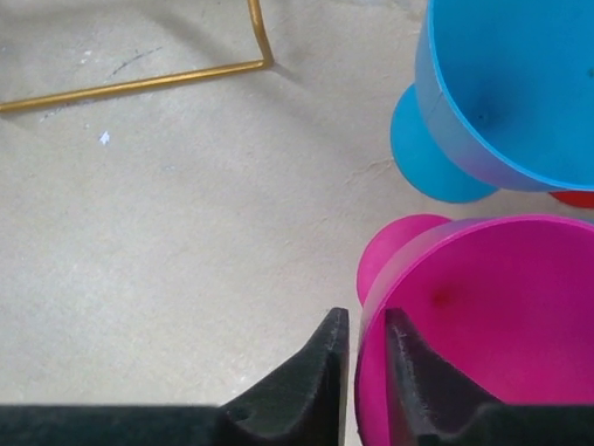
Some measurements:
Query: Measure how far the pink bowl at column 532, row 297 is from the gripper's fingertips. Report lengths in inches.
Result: 2.4
